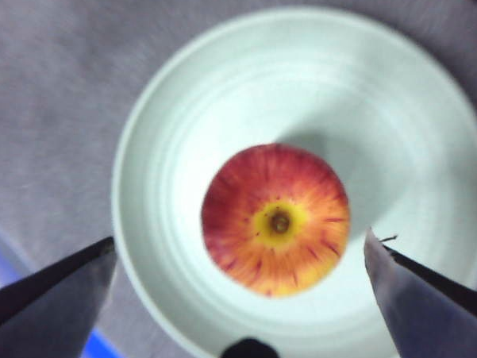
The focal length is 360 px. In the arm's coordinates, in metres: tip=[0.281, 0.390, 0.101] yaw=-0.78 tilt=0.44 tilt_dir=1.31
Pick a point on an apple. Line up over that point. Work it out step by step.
Apple: at (275, 219)
Where the gripper would land: (254, 238)
Gap right in the picture ≈ 0.009 m
Gap up in the picture ≈ 0.009 m
Picture right, in the arm's axes = (cos(yaw), sin(yaw)) = (cos(-0.78), sin(-0.78)) = (0.711, -0.703)
Picture up, in the arm's axes = (-sin(yaw), cos(yaw)) = (0.703, 0.711)
Move = gap right × picture right + gap up × picture up = 0.009 × (0.711, -0.703) + 0.009 × (0.703, 0.711) = (0.013, 0.000) m
Goal = tip + move = (0.281, 0.390) + (0.013, 0.000) = (0.294, 0.390) m
Length of the move = √(0.013² + 0.000²) = 0.013 m
Lined up to begin with (within 0.02 m)? 0.013 < 0.02, so yes
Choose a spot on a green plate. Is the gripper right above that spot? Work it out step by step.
Green plate: at (183, 108)
Where the gripper would land: (254, 238)
Gap right in the picture ≈ -0.053 m
Gap up in the picture ≈ 0.068 m
Picture right, in the arm's axes = (cos(yaw), sin(yaw)) = (cos(-0.78), sin(-0.78)) = (0.711, -0.703)
Picture up, in the arm's axes = (-sin(yaw), cos(yaw)) = (0.703, 0.711)
Move = gap right × picture right + gap up × picture up = -0.053 × (0.711, -0.703) + 0.068 × (0.703, 0.711) = (0.010, 0.086) m
Goal = tip + move = (0.281, 0.390) + (0.010, 0.086) = (0.291, 0.476) m
Length of the move = √(0.010² + 0.086²) = 0.087 m
Lined up (within 0.02 m)? 0.087 ≥ 0.02, so no
